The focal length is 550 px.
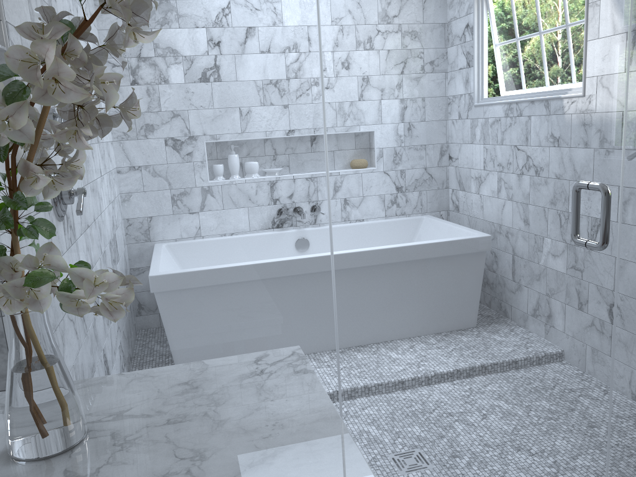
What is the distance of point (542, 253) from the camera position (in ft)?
14.2

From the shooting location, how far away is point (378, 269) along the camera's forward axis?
440 cm

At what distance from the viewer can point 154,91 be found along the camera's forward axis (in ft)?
18.2

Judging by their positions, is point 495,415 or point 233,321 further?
point 233,321

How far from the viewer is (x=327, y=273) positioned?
440cm

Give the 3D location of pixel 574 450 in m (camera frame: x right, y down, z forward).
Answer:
(1.54, 1.27, 3.30)

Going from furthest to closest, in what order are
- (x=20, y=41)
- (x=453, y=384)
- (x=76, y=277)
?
1. (x=20, y=41)
2. (x=453, y=384)
3. (x=76, y=277)

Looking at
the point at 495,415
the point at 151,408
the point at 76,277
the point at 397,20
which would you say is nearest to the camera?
the point at 76,277

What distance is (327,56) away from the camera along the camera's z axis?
559 cm

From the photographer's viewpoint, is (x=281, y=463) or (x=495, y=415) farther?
(x=495, y=415)

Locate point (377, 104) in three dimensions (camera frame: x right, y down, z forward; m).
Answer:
(0.60, -1.34, 5.51)

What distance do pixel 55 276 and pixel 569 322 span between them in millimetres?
4001

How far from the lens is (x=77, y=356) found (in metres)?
3.70

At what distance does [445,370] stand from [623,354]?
48.2 inches

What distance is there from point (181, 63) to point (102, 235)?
2.06m

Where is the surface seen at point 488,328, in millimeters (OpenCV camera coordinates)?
(1347, 709, 4351)

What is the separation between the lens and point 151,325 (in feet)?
16.9

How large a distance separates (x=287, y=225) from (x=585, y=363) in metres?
2.75

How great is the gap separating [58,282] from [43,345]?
10.6 ft

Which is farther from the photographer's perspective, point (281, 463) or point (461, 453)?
point (461, 453)

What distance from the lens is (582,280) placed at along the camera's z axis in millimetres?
4055

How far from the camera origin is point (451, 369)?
383 cm

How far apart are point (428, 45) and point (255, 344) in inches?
138
